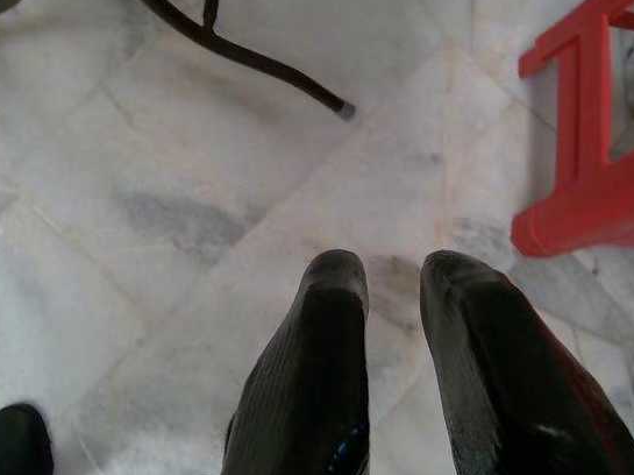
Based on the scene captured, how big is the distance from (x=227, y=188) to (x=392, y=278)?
0.920 ft

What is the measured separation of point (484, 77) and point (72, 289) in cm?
71.2

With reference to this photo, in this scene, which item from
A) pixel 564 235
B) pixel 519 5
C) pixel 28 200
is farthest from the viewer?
pixel 519 5

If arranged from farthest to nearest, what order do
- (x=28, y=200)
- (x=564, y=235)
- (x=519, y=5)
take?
(x=519, y=5) > (x=28, y=200) > (x=564, y=235)

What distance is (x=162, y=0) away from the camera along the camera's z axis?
535 millimetres

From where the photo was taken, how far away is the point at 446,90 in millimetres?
755

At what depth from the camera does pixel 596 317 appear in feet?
2.33

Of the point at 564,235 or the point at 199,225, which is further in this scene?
the point at 199,225

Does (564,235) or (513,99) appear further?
(513,99)

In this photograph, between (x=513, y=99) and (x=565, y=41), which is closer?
(x=565, y=41)

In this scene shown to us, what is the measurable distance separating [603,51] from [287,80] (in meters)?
0.41

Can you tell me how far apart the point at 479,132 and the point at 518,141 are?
0.208 ft

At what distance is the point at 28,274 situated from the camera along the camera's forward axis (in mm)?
671

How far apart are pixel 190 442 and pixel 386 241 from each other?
393 millimetres

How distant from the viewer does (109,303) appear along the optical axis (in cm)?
66.9

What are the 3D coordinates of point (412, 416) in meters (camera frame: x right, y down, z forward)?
(0.137, 0.254, 0.668)

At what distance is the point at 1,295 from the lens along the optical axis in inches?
26.16

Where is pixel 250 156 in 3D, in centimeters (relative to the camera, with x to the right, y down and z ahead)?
(-9.9, -12.2, 71.4)

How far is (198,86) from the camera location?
28.80 inches

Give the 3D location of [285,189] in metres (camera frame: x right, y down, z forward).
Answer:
(-0.046, -0.072, 0.709)

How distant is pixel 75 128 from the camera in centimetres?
71.2

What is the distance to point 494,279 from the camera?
0.287 feet

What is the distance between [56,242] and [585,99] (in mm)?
753
